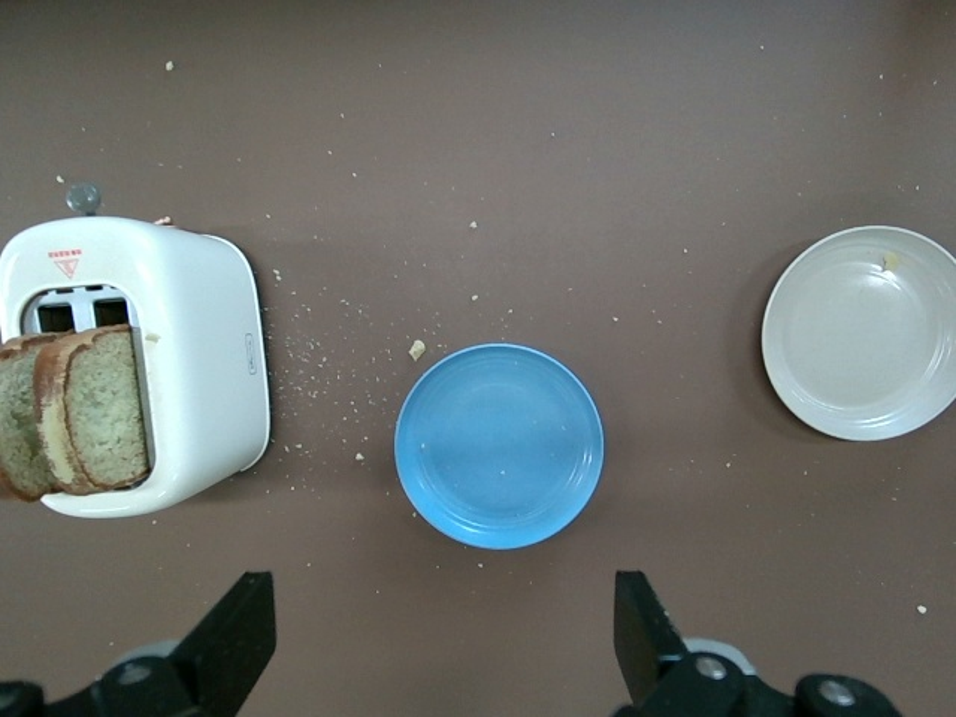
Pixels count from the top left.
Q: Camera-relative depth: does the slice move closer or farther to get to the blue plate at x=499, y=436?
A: farther
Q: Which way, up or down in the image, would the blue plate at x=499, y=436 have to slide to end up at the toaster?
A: up
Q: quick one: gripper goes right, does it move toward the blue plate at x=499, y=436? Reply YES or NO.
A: YES
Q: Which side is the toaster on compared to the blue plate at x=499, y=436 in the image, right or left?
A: left
